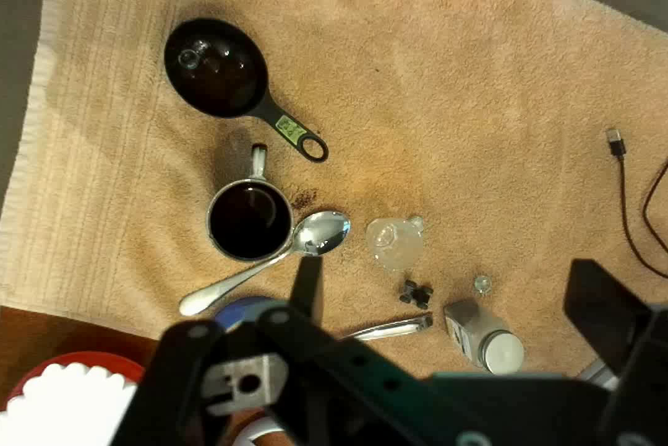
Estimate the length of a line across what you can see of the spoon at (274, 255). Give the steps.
Actual size ~ 19.6 cm
Edges: (180, 303), (348, 218)
Size in the image = sqrt((348 - 180)**2 + (303 - 218)**2) = 188 px
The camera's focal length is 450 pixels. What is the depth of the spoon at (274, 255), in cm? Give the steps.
Depth = focal length * actual size / size in the image = 450 * 19.6 / 188 = 46.9 cm
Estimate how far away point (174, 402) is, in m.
0.09
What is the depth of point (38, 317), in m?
0.45
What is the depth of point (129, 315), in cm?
46.5
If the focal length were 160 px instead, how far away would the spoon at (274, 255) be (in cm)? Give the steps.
Depth = focal length * actual size / size in the image = 160 * 19.6 / 188 = 16.7 cm
